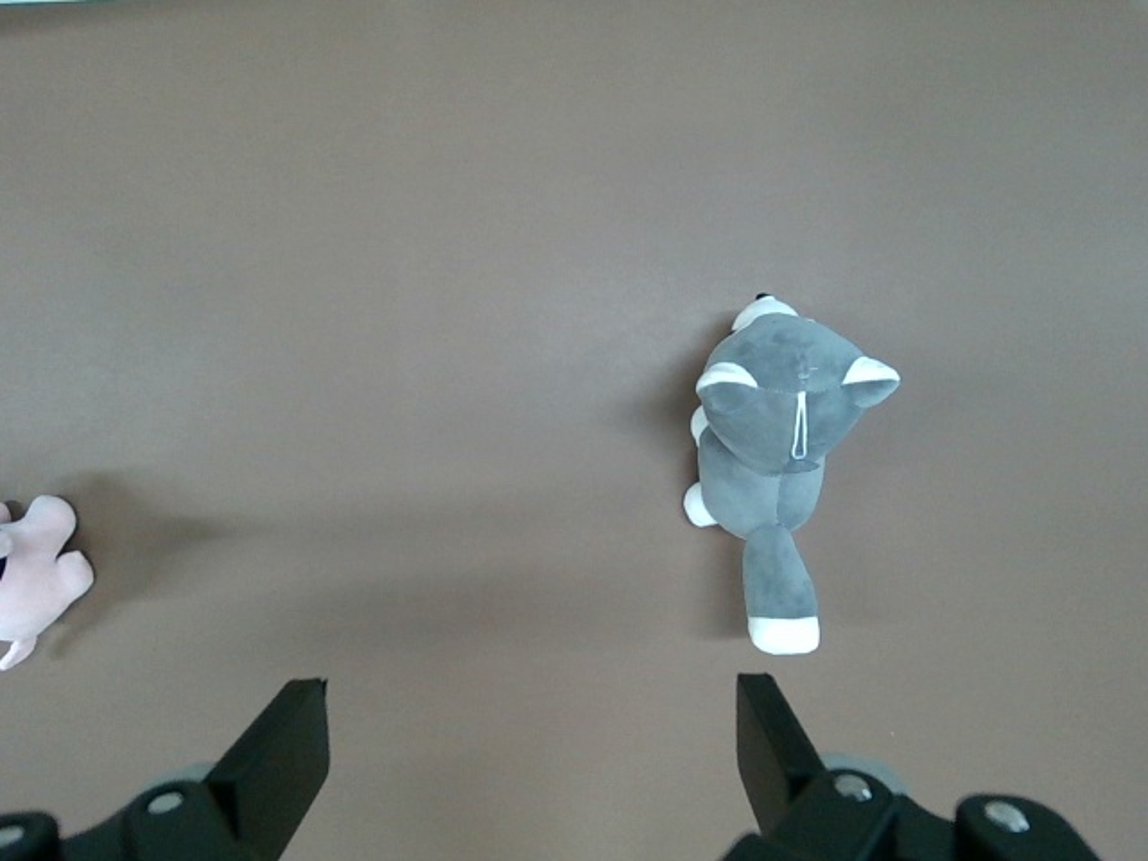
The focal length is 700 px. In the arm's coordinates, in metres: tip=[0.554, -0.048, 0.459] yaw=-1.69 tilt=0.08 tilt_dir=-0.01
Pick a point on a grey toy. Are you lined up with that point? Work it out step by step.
Grey toy: at (786, 386)
Going straight down, the gripper lands at: (566, 482)
Gap right in the image ≈ 0.152 m
Gap up in the image ≈ 0.080 m
Image right, in the arm's axes = (cos(yaw), sin(yaw)) = (cos(-1.69), sin(-1.69)) = (-0.119, -0.993)
Image up, in the arm's axes = (-sin(yaw), cos(yaw)) = (0.993, -0.119)
Move = gap right × image right + gap up × image up = 0.152 × (-0.119, -0.993) + 0.080 × (0.993, -0.119) = (0.061, -0.160) m
Goal = tip + move = (0.554, -0.048) + (0.061, -0.160) = (0.615, -0.208) m
Distance to move = √(0.061² + (-0.160)²) = 0.171 m
Lined up (within 0.02 m)? 0.171 ≥ 0.02, so no
